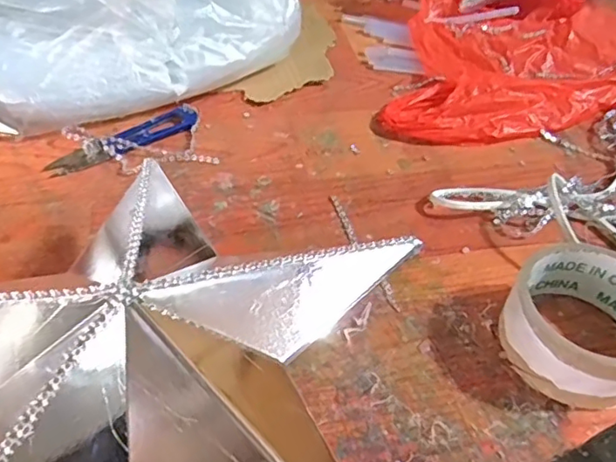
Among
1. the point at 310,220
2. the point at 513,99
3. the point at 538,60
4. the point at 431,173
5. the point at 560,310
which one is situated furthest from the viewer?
the point at 538,60

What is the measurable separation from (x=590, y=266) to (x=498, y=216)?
82 millimetres

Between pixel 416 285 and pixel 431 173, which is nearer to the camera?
pixel 416 285

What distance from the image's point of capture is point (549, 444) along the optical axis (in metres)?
0.286

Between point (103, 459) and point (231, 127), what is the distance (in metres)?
0.326

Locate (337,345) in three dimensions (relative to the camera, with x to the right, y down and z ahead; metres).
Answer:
(0.017, 0.065, 0.324)

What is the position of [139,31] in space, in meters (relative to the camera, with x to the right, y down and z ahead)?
(-0.133, -0.158, 0.455)

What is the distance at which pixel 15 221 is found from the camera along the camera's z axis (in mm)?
385

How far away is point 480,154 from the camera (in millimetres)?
464

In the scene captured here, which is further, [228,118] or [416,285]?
[228,118]

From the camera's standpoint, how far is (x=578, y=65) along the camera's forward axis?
55.7cm

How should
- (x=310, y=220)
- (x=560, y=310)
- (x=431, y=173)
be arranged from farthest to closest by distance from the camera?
(x=431, y=173)
(x=310, y=220)
(x=560, y=310)

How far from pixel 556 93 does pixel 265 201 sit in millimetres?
293

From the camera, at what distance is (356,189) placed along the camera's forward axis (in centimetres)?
42.4

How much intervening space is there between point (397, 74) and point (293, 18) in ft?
0.374

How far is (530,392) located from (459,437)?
0.051 m

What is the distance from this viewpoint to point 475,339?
1.080 feet

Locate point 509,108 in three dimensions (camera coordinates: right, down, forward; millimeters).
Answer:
(174, -105, 489)

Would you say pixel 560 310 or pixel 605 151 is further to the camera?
pixel 605 151

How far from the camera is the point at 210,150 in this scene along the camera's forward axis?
1.474 ft

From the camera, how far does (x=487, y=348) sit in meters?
0.325

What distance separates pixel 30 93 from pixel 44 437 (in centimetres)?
32.0

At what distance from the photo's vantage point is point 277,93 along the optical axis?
20.24 inches
